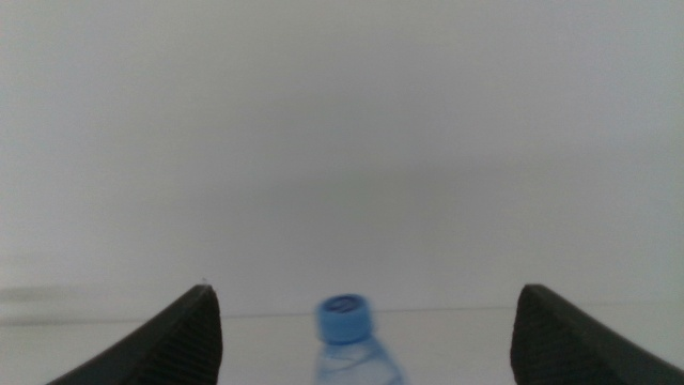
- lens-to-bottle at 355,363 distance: 0.262 m
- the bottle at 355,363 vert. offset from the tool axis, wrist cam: 0.105 m down
